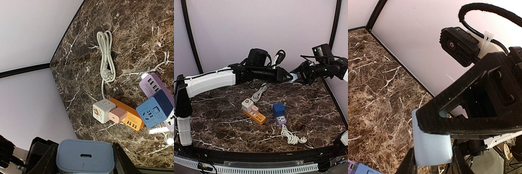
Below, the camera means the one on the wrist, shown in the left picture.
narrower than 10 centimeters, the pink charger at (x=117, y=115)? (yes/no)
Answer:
Yes
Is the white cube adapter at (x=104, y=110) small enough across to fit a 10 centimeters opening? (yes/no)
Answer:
Yes
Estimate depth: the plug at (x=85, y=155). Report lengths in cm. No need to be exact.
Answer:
8 centimeters
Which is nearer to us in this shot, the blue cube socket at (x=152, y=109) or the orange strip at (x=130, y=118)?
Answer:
The blue cube socket
